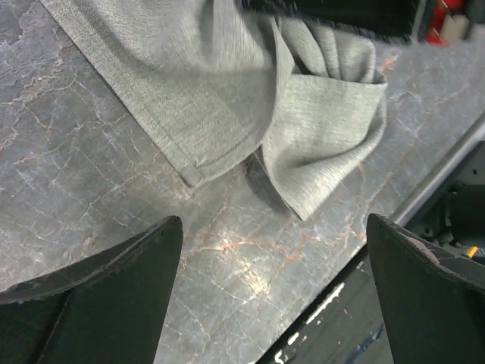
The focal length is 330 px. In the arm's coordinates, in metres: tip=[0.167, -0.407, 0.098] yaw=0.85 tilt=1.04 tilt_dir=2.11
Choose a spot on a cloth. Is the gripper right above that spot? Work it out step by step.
Cloth: at (235, 83)
Where the gripper would land: (214, 219)
Offset right in the picture ≈ 0.012 m
Offset up in the picture ≈ 0.096 m
Picture right, in the arm's axes = (cos(yaw), sin(yaw)) = (cos(0.85), sin(0.85)) = (0.660, 0.751)
Picture up, in the arm's axes = (-sin(yaw), cos(yaw)) = (-0.751, 0.660)
Move = offset right × picture right + offset up × picture up = 0.012 × (0.660, 0.751) + 0.096 × (-0.751, 0.660) = (-0.064, 0.072) m
Target = tip + move = (0.167, -0.407) + (-0.064, 0.072) = (0.103, -0.335) m
Distance to move = √((-0.064)² + 0.072²) = 0.096 m
Lined up (within 0.02 m)? 0.096 ≥ 0.02, so no
